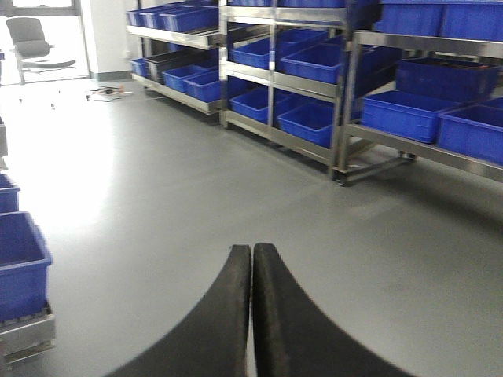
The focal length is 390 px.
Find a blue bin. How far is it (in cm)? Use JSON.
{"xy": [14, 257], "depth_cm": 134.5}
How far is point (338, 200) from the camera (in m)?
2.217
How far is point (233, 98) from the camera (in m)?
3.261
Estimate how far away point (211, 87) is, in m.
3.386
